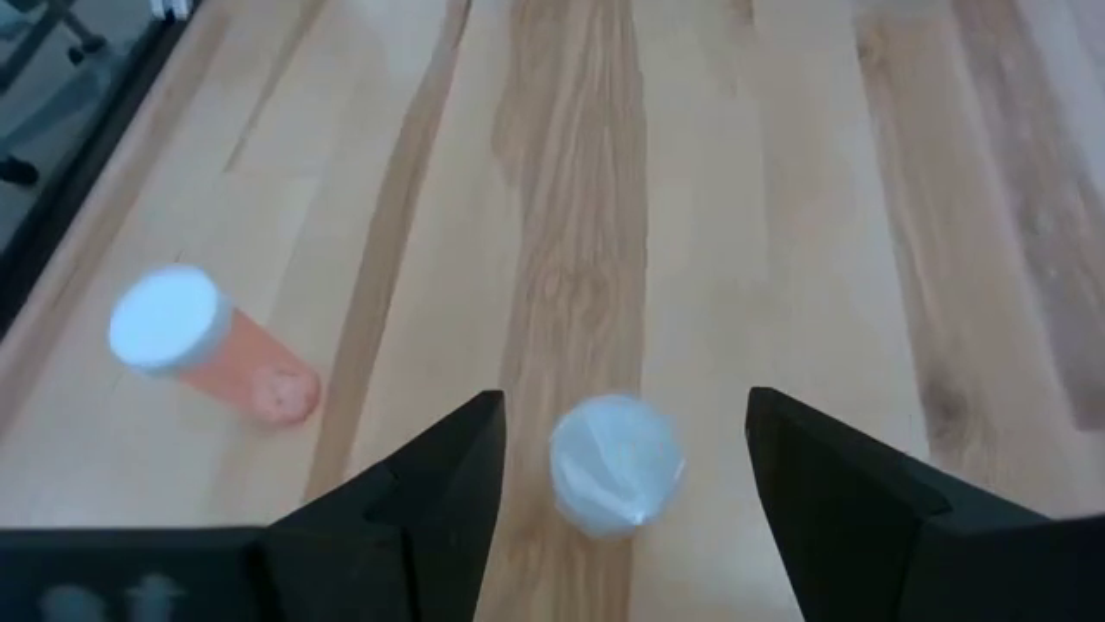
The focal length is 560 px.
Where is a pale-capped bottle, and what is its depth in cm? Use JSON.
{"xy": [615, 465], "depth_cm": 9.6}
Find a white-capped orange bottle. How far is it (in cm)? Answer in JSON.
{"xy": [192, 339], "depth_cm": 12.9}
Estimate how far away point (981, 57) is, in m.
0.242
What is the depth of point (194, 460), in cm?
17.7
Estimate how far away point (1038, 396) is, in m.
0.174
